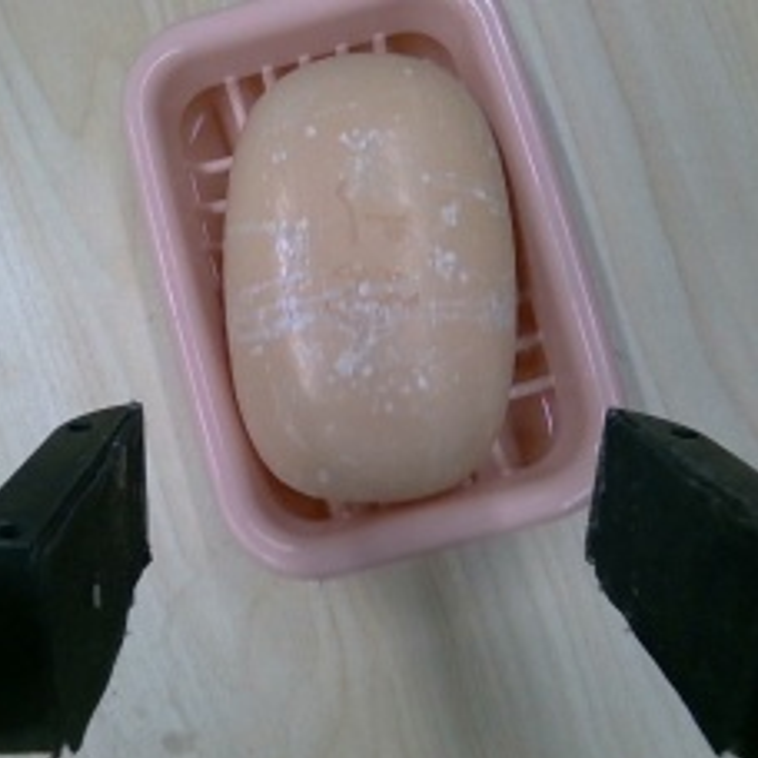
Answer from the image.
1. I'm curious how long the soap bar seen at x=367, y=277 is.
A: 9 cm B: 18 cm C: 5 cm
A
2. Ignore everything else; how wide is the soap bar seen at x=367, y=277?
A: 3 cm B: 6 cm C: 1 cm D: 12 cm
B
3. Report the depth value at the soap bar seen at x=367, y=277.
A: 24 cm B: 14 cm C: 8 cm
B
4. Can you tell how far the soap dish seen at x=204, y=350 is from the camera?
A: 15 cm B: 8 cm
A
